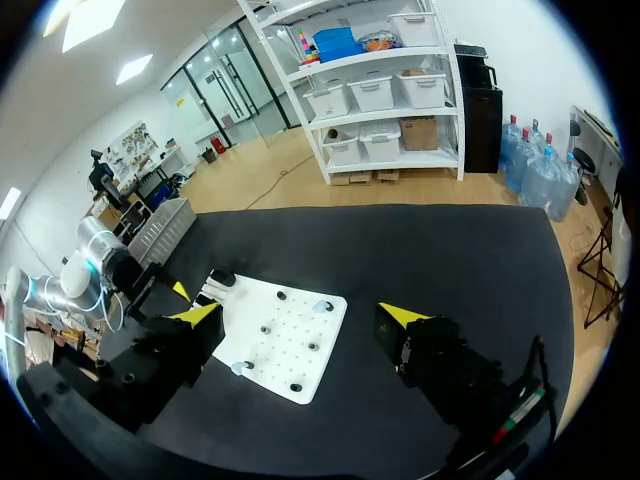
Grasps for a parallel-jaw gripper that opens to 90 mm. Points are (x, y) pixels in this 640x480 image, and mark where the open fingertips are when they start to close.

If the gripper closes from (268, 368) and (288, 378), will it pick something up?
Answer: No

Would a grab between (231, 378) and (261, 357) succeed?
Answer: Yes

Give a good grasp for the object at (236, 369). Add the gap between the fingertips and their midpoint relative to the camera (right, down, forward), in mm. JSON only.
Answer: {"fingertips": [[232, 373], [260, 362]], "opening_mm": 51, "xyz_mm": [-87, 192, 247]}

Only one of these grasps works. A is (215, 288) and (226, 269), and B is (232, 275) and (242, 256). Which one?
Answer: A

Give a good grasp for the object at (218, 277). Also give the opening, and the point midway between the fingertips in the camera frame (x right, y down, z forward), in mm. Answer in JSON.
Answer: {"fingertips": [[212, 285], [241, 273]], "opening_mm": 75, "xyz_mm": [-157, 90, 385]}

